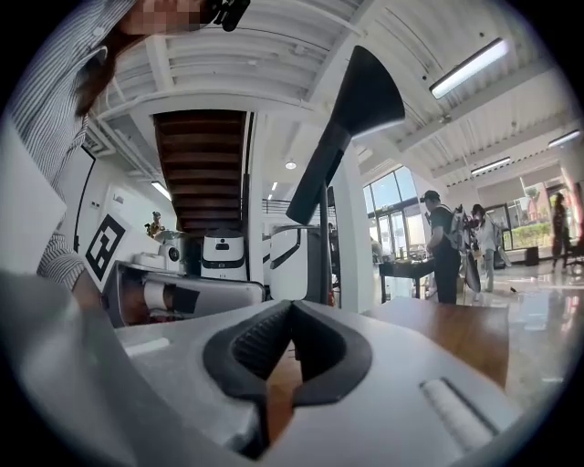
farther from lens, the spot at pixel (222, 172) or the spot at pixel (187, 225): spot at pixel (187, 225)
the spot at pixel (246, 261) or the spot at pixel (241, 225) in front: spot at pixel (246, 261)
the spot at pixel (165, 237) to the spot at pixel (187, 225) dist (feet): 3.5
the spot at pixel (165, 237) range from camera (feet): 4.9
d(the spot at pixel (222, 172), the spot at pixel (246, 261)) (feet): 4.8
